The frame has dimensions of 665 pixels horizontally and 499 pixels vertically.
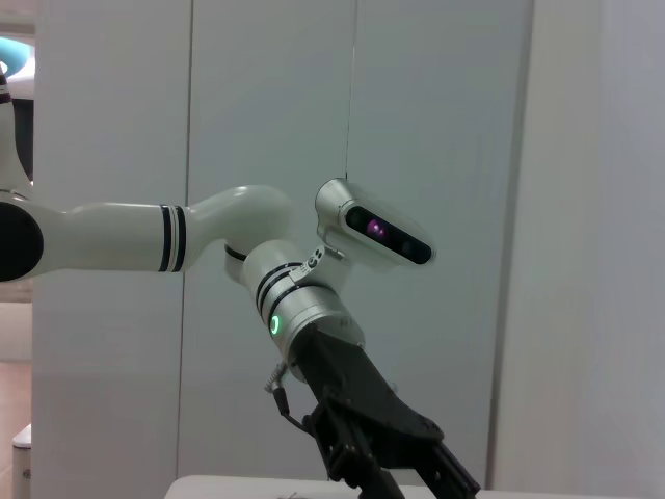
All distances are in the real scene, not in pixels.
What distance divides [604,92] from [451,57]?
1.324ft

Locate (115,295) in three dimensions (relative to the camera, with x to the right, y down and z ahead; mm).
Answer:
(-493, 96, 1393)

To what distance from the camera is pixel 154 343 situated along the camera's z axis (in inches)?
55.27

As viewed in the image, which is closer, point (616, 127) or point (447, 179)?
point (616, 127)

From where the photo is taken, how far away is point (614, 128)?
851 mm

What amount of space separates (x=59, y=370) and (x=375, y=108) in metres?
0.901

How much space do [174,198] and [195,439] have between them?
1.809 feet

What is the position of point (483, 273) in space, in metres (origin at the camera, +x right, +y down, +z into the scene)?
(0.291, 0.044, 1.274)

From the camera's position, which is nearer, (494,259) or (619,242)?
(619,242)

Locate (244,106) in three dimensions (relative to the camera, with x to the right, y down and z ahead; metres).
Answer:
(-0.189, -0.289, 1.252)

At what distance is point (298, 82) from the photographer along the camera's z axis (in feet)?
4.075

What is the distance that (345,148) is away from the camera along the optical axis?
1.255 metres

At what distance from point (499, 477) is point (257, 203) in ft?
3.049

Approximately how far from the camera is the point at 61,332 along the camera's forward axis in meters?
1.404

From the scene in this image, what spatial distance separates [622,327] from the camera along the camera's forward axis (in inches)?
32.22

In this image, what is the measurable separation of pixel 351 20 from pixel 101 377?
936 millimetres

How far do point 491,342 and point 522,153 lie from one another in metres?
0.385

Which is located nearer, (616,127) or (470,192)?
(616,127)

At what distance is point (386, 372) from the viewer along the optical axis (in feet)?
4.290

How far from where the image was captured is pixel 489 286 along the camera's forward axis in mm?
1277

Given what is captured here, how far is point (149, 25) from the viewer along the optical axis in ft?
4.060
